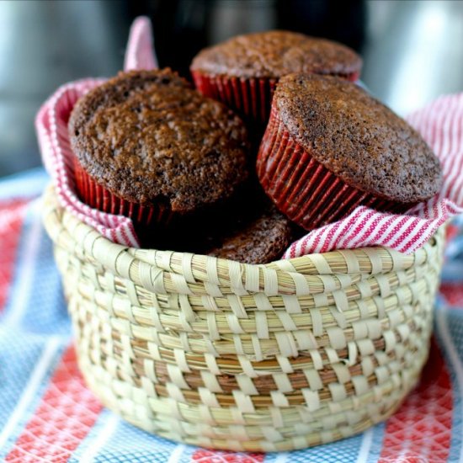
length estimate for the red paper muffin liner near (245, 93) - 7 centimetres.
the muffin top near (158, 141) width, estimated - 8 centimetres.
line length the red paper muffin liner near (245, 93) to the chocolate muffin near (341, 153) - 7 centimetres.
